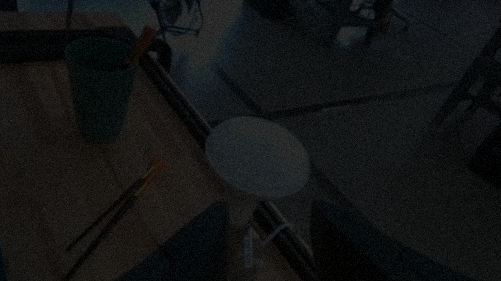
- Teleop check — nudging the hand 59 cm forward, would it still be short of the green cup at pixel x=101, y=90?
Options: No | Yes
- No
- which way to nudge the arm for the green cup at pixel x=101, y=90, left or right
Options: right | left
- left
